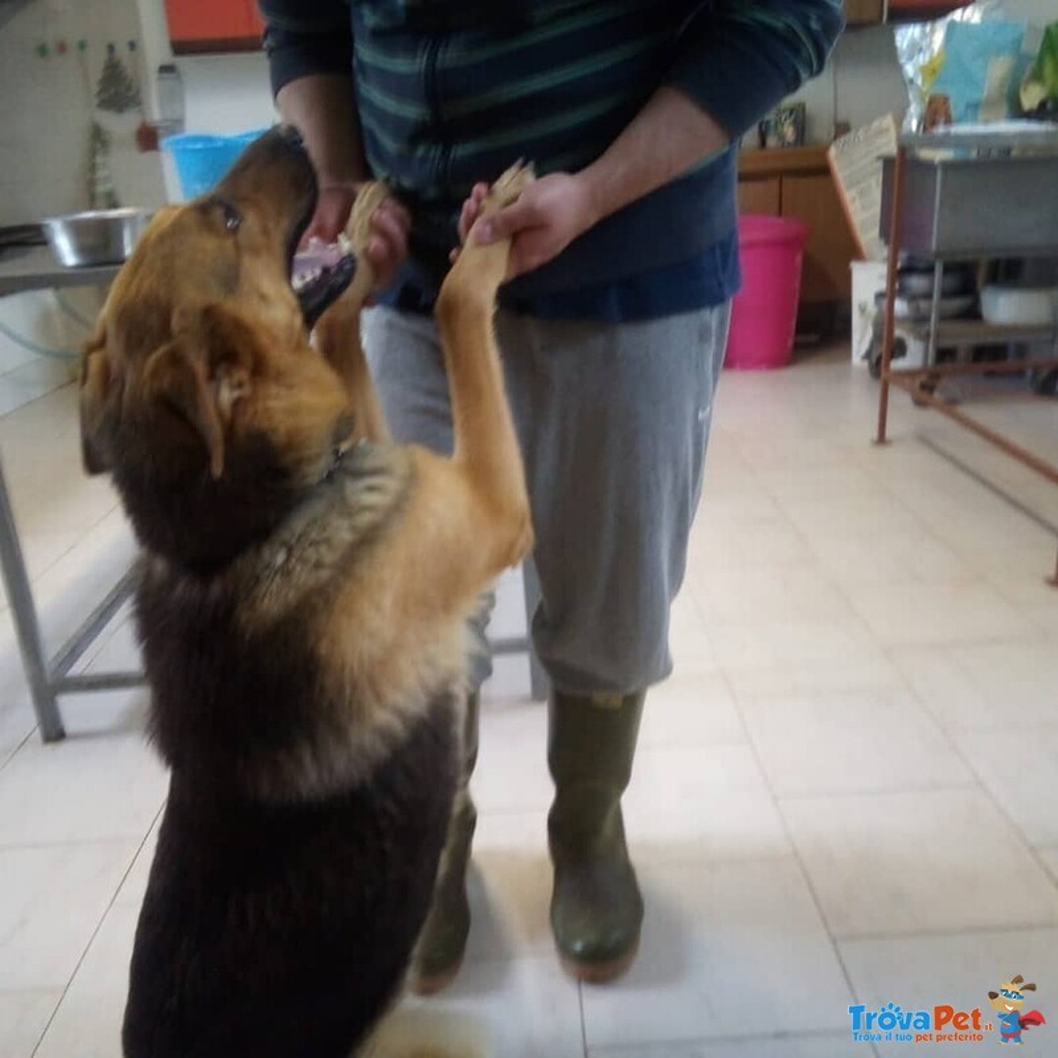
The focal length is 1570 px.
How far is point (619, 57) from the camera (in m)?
2.42
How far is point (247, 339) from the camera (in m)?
2.29
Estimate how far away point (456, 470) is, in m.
2.44
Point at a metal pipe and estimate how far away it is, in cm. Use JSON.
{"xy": [890, 290], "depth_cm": 453.6}
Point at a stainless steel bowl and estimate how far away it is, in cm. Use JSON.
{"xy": [95, 236], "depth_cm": 312.1}
